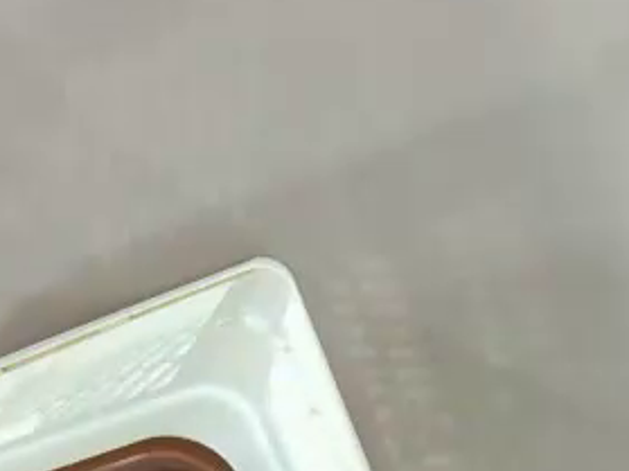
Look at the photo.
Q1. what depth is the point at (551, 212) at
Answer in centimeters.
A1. 36.9 centimeters, roughly.

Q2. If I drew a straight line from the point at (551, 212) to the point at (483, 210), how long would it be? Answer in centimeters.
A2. 3.2 centimeters or so.

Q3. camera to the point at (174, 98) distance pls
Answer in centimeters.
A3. The depth is 36.6 centimeters.

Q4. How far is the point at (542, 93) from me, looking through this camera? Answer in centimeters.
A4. Close to 35.8 centimeters.

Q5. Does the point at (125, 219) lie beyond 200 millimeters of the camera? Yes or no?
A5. yes

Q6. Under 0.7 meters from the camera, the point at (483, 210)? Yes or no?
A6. yes

